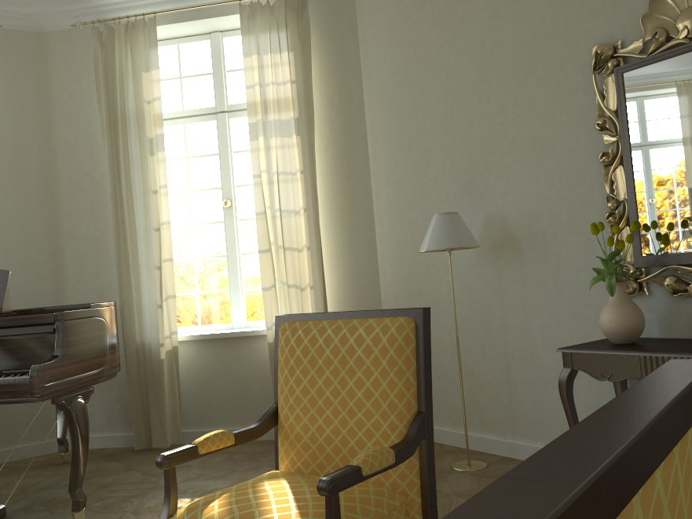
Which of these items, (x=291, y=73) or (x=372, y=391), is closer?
(x=372, y=391)

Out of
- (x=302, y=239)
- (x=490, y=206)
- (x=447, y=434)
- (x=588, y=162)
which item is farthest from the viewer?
(x=302, y=239)

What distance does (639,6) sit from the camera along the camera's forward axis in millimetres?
3536

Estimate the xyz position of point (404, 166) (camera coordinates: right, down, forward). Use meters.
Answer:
(0.42, -0.68, 5.07)

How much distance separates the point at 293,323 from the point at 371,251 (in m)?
2.87

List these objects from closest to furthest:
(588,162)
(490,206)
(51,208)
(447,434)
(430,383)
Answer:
(430,383) < (588,162) < (490,206) < (447,434) < (51,208)

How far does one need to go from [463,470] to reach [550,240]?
4.79ft

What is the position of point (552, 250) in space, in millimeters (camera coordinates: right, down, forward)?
(1204, -51, 4059)

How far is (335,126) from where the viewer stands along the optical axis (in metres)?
5.44

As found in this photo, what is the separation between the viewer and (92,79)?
5.77 metres

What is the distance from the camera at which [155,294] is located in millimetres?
5391

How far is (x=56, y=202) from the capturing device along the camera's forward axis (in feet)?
19.0

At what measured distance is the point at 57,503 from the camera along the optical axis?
424 cm

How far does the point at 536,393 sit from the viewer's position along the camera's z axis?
4.21m

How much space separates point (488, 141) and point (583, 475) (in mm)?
4199

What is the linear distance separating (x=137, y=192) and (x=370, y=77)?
2054 millimetres

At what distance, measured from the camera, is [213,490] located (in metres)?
4.23

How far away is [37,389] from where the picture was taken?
3409 millimetres

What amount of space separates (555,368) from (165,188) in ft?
10.6

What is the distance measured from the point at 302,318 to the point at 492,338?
7.34 feet

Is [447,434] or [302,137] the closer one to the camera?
[447,434]

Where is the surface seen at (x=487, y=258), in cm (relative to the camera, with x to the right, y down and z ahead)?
(91, -1, 447)

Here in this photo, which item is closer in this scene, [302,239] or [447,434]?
[447,434]
